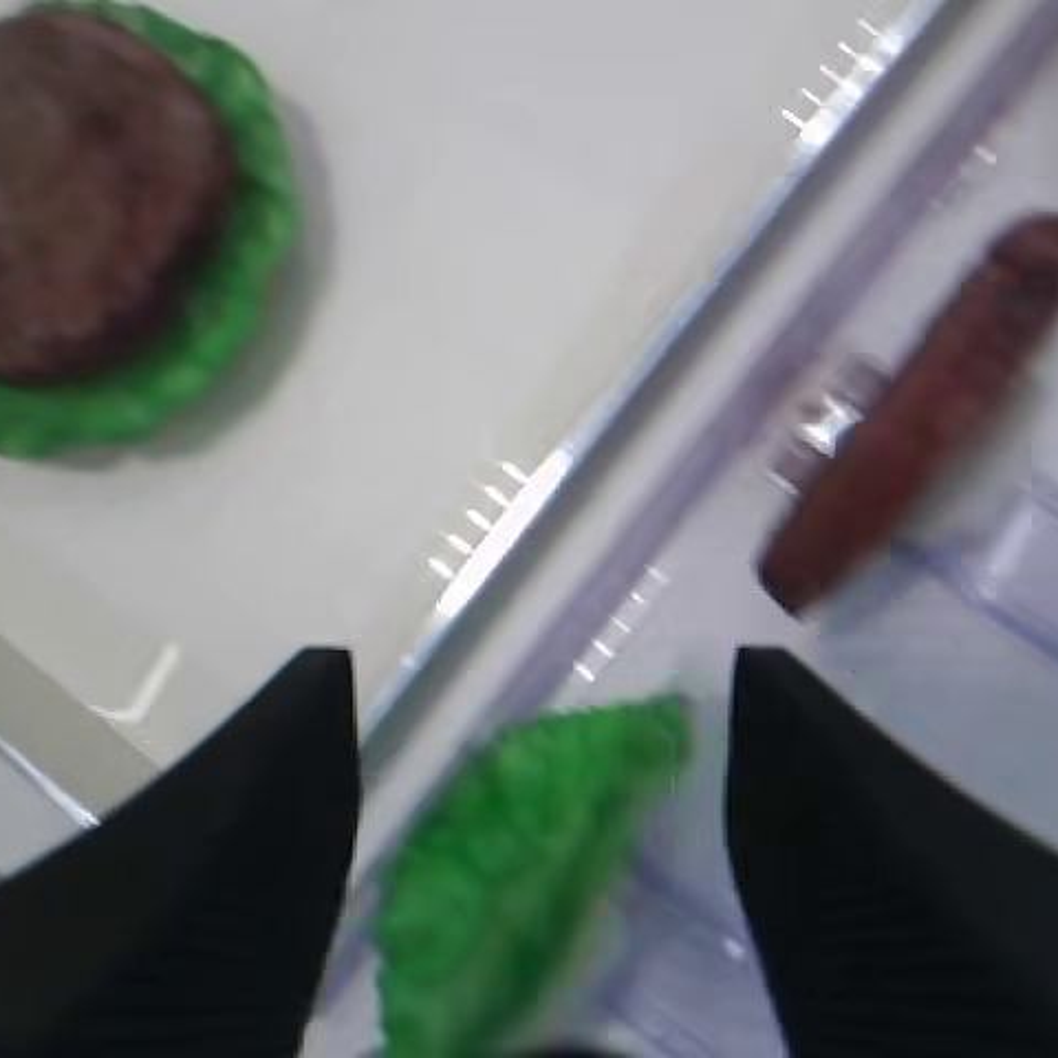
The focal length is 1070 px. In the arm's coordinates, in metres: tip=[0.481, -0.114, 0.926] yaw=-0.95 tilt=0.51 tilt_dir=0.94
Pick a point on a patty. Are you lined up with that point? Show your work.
Patty: pixel (31, 203)
Spot straight below the gripper: (635, 658)
Offset right in the picture ≈ -0.135 m
Offset up in the picture ≈ 0.102 m
Picture right, in the arm's axes = (cos(yaw), sin(yaw)) = (cos(-0.95), sin(-0.95)) = (0.582, -0.813)
Picture up, in the arm's axes = (-sin(yaw), cos(yaw)) = (0.813, 0.582)
Move = offset right × picture right + offset up × picture up = -0.135 × (0.582, -0.813) + 0.102 × (0.813, 0.582) = (0.004, 0.169) m
Goal = tip + move = (0.481, -0.114) + (0.004, 0.169) = (0.485, 0.055) m
Length of the move = √(0.004² + 0.169²) = 0.169 m
Lined up (within 0.02 m)? 0.169 ≥ 0.02, so no
